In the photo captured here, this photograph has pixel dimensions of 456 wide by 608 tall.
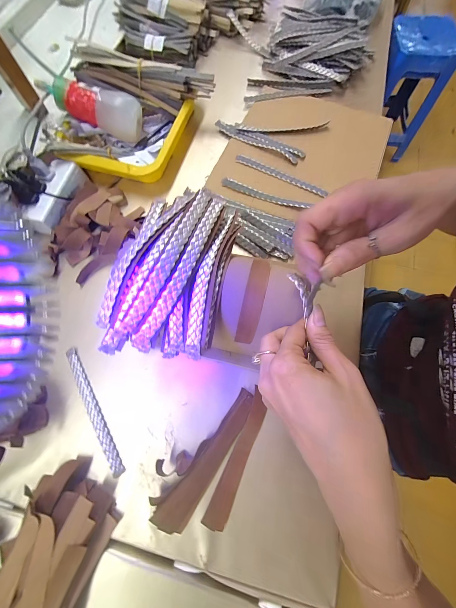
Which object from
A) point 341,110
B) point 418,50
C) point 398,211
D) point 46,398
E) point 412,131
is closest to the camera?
point 398,211

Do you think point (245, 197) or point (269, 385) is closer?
point (269, 385)

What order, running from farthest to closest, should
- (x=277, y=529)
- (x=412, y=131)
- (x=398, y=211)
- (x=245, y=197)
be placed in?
(x=412, y=131) → (x=245, y=197) → (x=277, y=529) → (x=398, y=211)

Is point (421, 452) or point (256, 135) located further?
point (256, 135)

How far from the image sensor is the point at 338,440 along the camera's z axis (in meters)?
0.141

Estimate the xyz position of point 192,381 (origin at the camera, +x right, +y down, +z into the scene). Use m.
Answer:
(-0.047, 0.104, 0.314)

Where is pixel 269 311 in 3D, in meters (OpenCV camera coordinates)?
(0.042, 0.007, 0.238)

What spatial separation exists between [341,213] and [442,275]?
364 millimetres

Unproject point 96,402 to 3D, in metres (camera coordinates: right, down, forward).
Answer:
(-0.170, 0.128, 0.303)

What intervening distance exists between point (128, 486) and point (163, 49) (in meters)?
0.765

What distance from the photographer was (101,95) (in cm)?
38.0

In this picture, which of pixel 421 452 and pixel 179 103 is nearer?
pixel 421 452

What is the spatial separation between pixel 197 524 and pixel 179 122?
1.916 feet

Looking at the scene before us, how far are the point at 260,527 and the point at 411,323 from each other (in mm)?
342

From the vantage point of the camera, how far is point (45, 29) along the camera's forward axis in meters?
0.511

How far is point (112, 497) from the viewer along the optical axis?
27.1 centimetres

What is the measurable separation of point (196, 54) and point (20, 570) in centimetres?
85.6

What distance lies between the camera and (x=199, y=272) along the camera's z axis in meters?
0.225

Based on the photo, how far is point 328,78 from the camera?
453 millimetres

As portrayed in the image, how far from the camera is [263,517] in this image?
10.72 inches

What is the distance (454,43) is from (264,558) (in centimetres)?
168.2

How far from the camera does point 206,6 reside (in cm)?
47.9

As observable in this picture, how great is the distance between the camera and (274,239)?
36.1 cm
